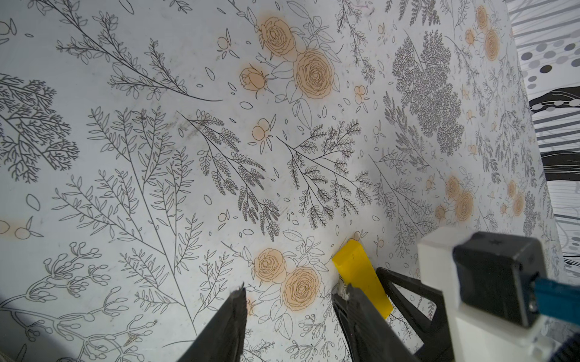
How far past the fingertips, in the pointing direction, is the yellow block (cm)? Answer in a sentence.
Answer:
The yellow block lies ahead of the gripper tips, along the gripper axis, by 7.9 centimetres.
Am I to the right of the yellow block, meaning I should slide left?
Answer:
nope
